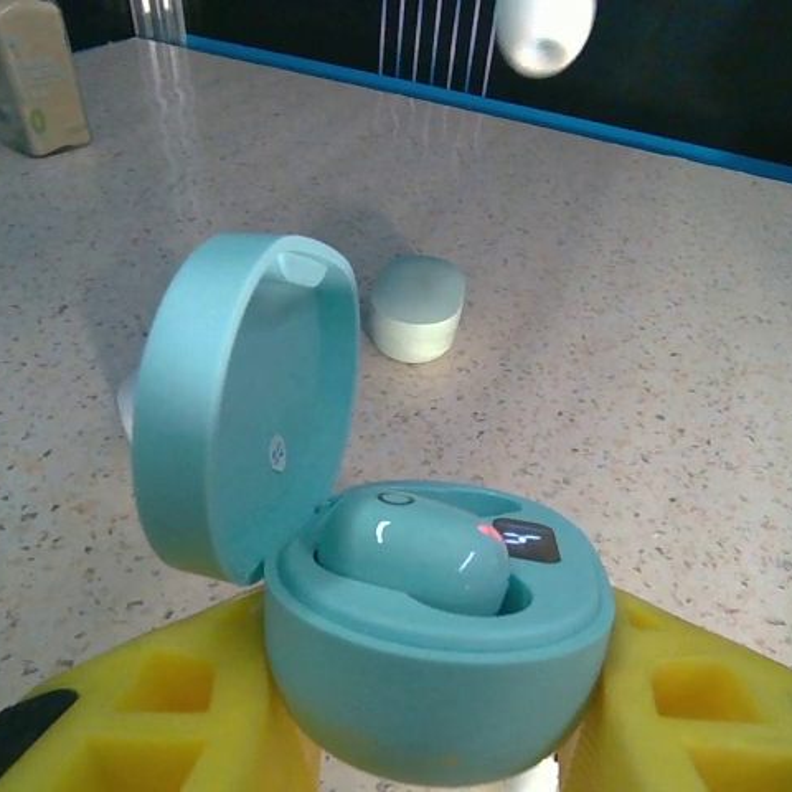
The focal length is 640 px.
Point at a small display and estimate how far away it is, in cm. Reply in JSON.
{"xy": [532, 540], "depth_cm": 8.1}
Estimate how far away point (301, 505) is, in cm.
9.4
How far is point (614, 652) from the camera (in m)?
0.069
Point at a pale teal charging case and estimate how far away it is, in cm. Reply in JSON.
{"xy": [421, 693], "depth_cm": 5.6}
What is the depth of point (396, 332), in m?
0.271
